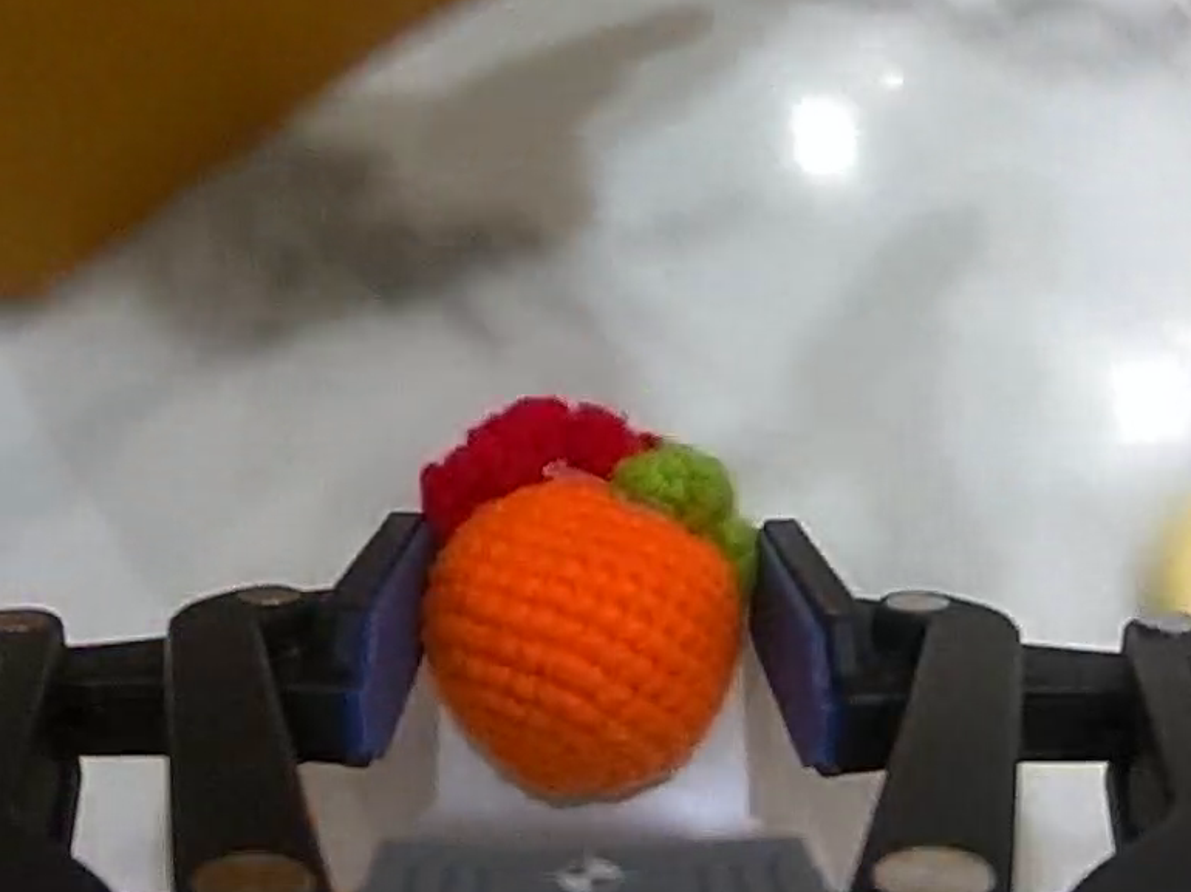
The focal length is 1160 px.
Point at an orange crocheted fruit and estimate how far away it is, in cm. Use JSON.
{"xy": [585, 631], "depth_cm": 12.1}
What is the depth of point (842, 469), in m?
0.180
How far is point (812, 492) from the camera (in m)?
0.178
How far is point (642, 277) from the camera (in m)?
0.200
